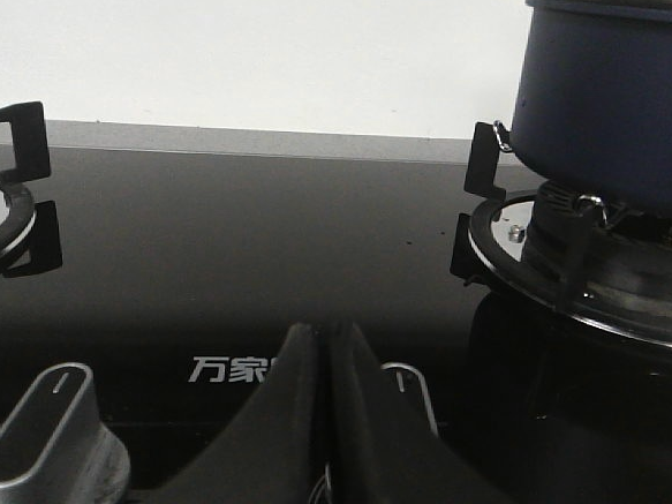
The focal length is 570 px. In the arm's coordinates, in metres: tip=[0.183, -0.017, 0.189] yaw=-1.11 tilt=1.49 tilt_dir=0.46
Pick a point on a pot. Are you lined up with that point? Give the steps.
Pot: pixel (608, 102)
Where the gripper would land if it went straight down: below the picture
Offset right in the picture ≈ 0.127 m
Offset up in the picture ≈ 0.157 m
Picture right, in the arm's axes = (cos(yaw), sin(yaw)) = (cos(-1.11), sin(-1.11)) = (0.445, -0.896)
Picture up, in the arm's axes = (-sin(yaw), cos(yaw)) = (0.896, 0.445)
Move = offset right × picture right + offset up × picture up = 0.127 × (0.445, -0.896) + 0.157 × (0.896, 0.445) = (0.197, -0.044) m
Goal = tip + move = (0.183, -0.017) + (0.197, -0.044) = (0.380, -0.061) m
Length of the move = √(0.197² + (-0.044)²) = 0.202 m
Lined up (within 0.02 m)? 0.202 ≥ 0.02, so no
